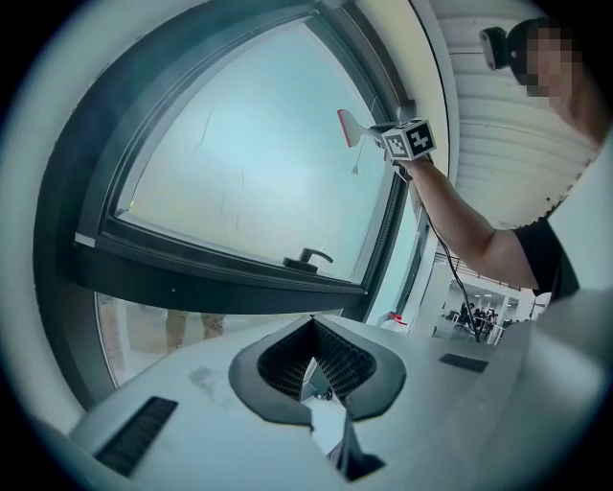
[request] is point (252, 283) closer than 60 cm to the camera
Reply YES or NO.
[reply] YES
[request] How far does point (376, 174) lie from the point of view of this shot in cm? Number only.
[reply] 61.4
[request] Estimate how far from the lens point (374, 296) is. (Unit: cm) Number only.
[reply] 63.6
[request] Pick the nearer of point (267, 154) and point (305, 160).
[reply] point (267, 154)
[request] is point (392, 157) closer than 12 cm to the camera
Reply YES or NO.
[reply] NO
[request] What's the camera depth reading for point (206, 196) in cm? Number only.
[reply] 22.0
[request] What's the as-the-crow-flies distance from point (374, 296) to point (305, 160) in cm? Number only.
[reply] 63.8
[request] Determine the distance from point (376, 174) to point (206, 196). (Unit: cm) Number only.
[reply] 69.0
